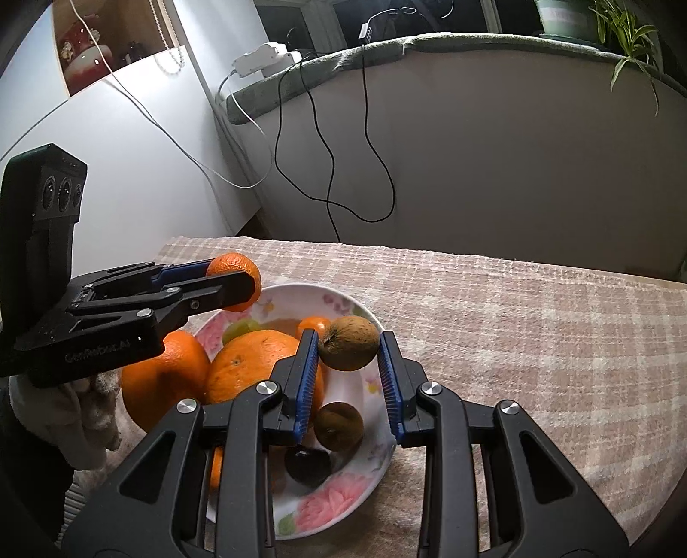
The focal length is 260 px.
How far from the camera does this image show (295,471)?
106 millimetres

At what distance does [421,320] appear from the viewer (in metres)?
0.18

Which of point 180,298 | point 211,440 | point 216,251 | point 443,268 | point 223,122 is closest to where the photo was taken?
point 211,440

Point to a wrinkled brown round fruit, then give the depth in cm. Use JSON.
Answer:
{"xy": [350, 344], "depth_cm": 10.7}

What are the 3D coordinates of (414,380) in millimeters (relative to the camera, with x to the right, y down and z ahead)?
(24, 38, 84)

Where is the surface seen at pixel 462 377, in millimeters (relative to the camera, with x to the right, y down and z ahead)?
(74, 67, 146)

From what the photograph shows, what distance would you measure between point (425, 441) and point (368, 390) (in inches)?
2.93

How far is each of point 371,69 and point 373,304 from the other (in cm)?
37.2

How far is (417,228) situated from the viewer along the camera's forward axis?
1.815 ft

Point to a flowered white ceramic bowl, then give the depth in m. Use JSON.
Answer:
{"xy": [343, 300], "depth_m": 0.176}

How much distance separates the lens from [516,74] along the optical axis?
0.25 meters

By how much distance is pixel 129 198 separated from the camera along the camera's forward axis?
373mm

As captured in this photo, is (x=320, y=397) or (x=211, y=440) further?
(x=320, y=397)

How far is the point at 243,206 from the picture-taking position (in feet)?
2.13

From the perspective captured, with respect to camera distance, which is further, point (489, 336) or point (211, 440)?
point (489, 336)

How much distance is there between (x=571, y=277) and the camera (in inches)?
6.33

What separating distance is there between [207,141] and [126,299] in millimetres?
574

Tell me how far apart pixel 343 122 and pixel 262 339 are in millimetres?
418

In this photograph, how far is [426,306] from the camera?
19.2cm
